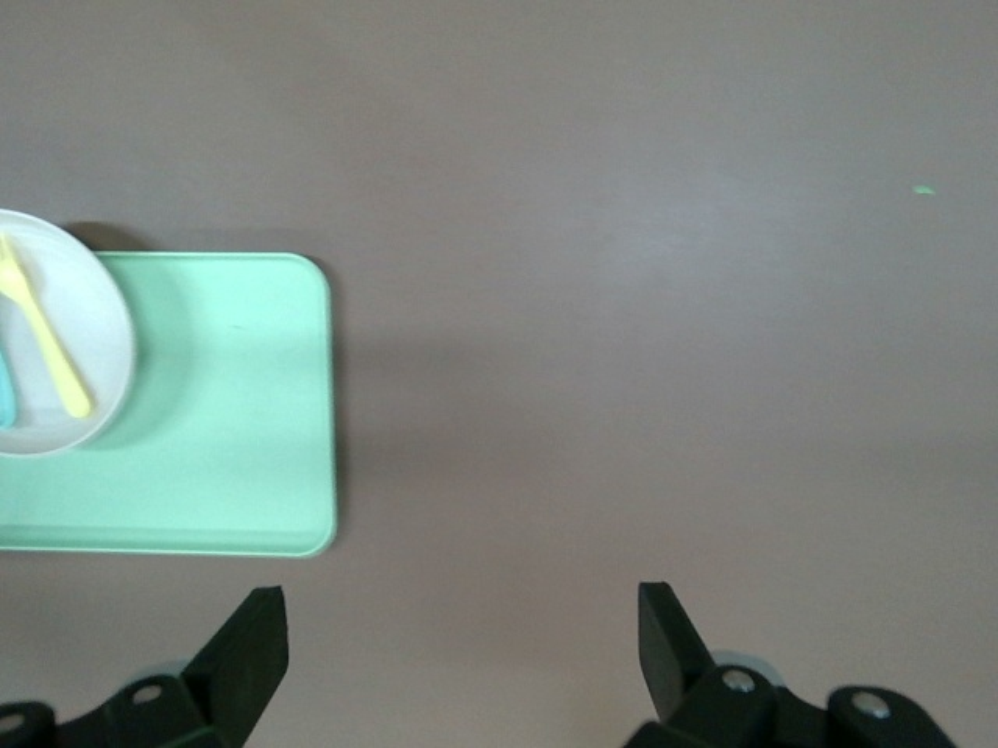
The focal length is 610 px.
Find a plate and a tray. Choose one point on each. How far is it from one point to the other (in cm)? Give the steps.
Plate: pixel (81, 299), depth ≈ 50.3 cm
Tray: pixel (212, 463), depth ≈ 53.0 cm
Difference across the image ≈ 17.2 cm
Depth difference = 53.0 − 50.3 = 2.7 cm
Distance = √(difference across the image² + depth difference²) = √(17.2² + 2.7²) = 17.4 cm
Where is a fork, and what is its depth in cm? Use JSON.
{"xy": [16, 287], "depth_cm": 49.4}
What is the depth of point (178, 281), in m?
0.507
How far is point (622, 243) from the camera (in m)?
0.488
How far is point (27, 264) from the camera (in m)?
0.496
